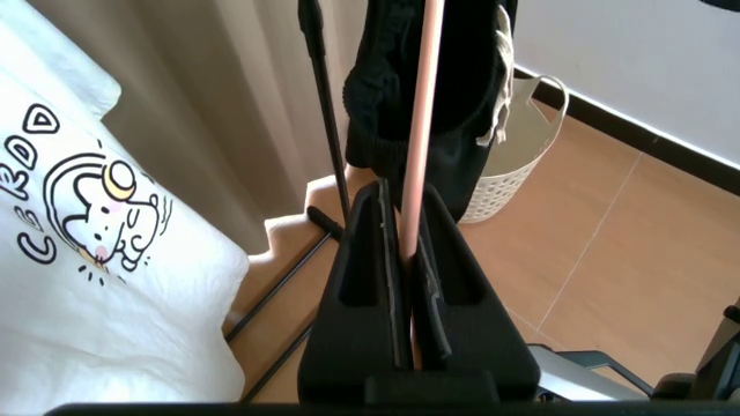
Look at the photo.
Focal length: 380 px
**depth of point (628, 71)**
1.24 m

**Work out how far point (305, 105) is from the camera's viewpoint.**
1.04 m

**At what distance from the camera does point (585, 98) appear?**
1.41 m

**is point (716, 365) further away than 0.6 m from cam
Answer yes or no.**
no

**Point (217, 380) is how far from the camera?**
0.63 m

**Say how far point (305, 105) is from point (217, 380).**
0.70 m

